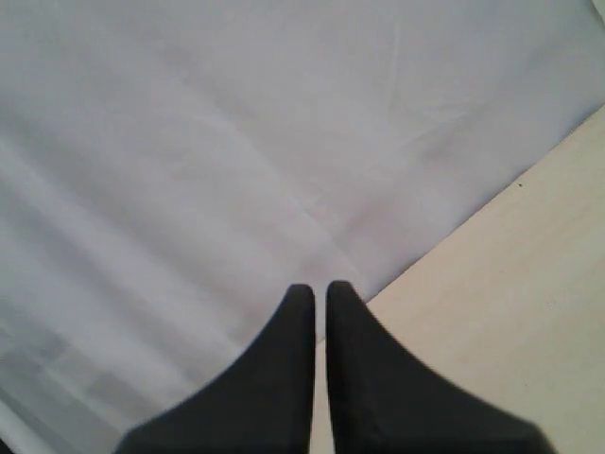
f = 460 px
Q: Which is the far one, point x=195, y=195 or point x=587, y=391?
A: Point x=195, y=195 is the farther one.
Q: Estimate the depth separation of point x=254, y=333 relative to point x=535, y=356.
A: Roughly 30.0 centimetres.
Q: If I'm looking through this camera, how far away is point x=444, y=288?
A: 60.9 centimetres, roughly.
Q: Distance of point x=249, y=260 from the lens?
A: I'd estimate 66.9 centimetres.
